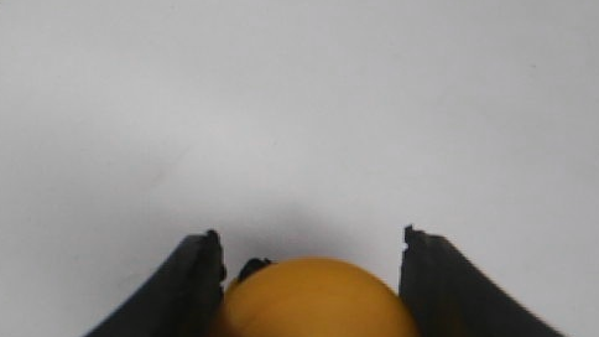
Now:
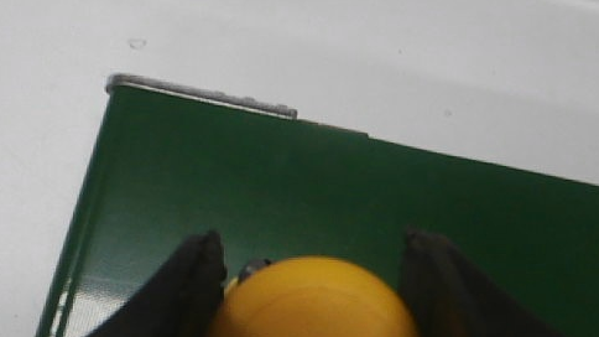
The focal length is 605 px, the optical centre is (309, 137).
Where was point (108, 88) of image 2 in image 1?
out of view
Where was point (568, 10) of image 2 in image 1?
out of view
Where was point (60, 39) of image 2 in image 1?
[561, 265]
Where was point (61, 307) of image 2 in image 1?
out of view
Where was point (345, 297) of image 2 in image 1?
moved
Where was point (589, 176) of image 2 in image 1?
out of view
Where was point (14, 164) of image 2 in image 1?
out of view
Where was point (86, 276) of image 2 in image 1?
out of view
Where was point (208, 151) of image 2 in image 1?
out of view
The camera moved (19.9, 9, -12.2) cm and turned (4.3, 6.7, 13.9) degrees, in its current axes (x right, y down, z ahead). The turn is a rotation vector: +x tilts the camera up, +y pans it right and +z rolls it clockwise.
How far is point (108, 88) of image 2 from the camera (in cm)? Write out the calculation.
Match in image 1: out of view, so can't triangulate
Estimated depth ≈ 25.4 cm
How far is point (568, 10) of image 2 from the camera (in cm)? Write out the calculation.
Match in image 1: out of view, so can't triangulate
Estimated depth ≈ 39.6 cm
